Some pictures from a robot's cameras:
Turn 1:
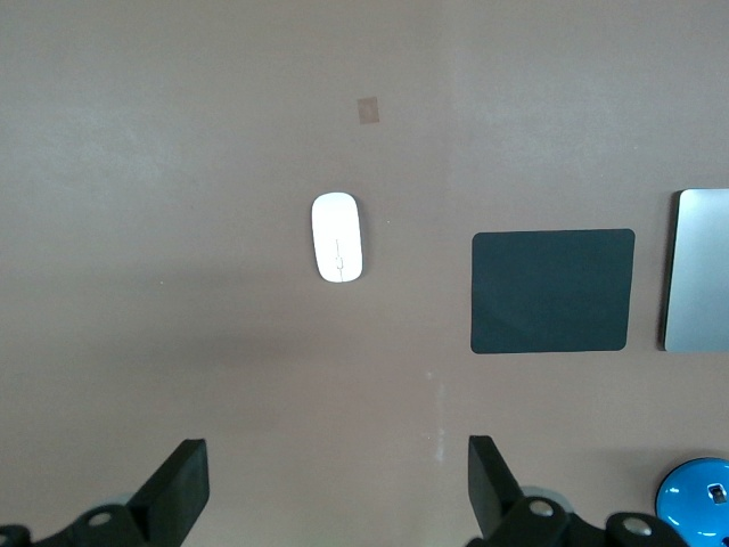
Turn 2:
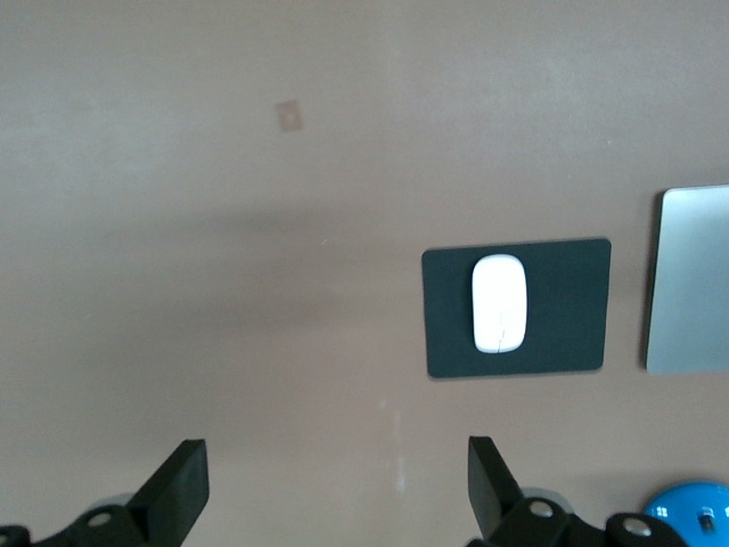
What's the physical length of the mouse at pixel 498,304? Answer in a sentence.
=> In real life, the mouse at pixel 498,304 is about 11.3 centimeters long.
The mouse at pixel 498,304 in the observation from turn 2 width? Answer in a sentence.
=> The mouse at pixel 498,304 in the observation from turn 2 is approximately 6.0 centimeters in width.
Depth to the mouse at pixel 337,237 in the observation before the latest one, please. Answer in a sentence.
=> The mouse at pixel 337,237 in the observation before the latest one lies at roughly 54.9 centimeters from the camera.
